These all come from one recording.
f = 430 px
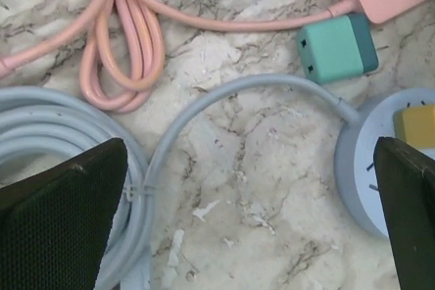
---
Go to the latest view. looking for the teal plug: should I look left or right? right
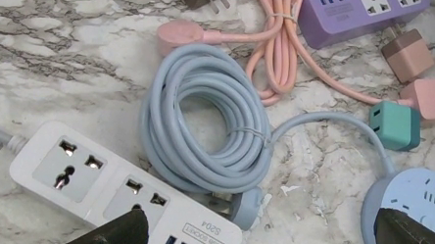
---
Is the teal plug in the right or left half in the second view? right
